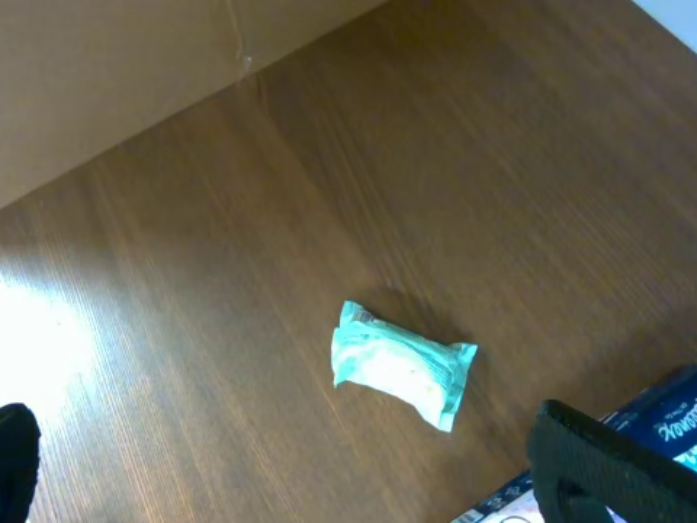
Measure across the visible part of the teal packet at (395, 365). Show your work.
Actual span ≈ 11.4 cm
Endpoints: (331, 343), (463, 389)
Span in the image = √((463 − 331)² + (389 − 343)²) = 140 px
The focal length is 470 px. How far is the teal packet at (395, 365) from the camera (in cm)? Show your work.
Distance = focal length × actual span / span in the image = 470 × 11.4 / 140 = 38.3 cm
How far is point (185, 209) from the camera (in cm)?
50.3
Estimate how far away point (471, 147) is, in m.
0.49
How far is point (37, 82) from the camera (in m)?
0.42
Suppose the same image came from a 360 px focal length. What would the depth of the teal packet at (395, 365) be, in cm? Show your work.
Distance = focal length × actual span / span in the image = 360 × 11.4 / 140 = 29.3 cm
